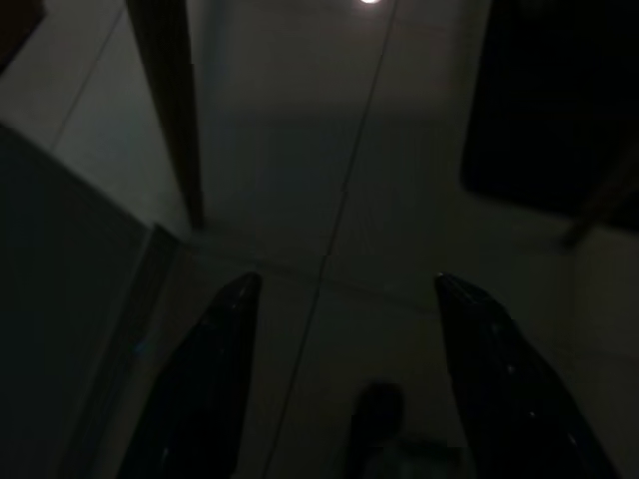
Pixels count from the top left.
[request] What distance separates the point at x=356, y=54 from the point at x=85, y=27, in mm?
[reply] Roughly 606mm.
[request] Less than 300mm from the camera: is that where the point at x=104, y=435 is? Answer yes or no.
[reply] No
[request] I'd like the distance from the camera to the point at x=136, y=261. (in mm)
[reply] The camera is 665mm from the point at x=136, y=261.
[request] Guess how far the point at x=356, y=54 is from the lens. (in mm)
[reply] Roughly 856mm from the viewpoint.
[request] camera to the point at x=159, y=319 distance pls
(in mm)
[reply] That's 699mm.
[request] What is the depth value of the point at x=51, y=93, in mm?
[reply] 843mm or so.
